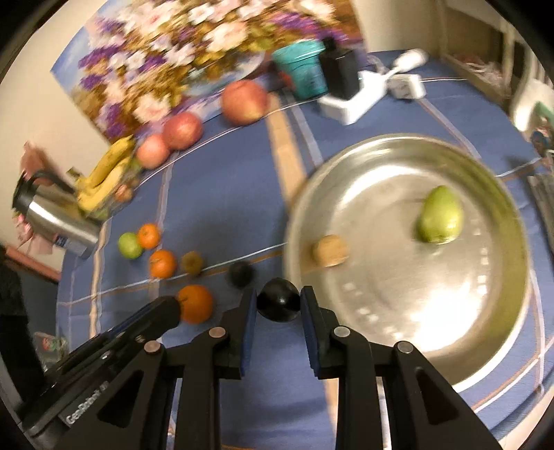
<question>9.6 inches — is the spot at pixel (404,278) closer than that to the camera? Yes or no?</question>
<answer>Yes.</answer>
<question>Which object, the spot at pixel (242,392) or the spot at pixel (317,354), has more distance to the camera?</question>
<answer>The spot at pixel (242,392).</answer>
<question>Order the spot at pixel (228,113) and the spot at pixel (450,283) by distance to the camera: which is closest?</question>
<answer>The spot at pixel (450,283).</answer>
